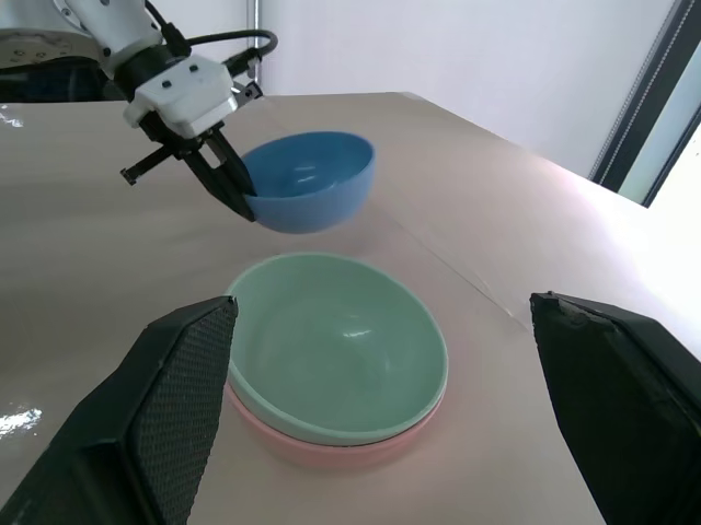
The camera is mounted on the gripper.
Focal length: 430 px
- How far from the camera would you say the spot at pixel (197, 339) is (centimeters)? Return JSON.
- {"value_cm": 7.8}
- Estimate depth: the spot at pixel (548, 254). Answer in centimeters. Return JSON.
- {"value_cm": 47.7}
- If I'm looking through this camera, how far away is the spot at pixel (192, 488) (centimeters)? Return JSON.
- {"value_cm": 7.4}
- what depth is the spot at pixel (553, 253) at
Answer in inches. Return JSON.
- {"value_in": 18.9}
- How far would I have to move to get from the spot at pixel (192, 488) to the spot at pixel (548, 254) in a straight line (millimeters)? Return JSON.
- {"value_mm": 477}
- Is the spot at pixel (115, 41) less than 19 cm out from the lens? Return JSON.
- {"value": false}
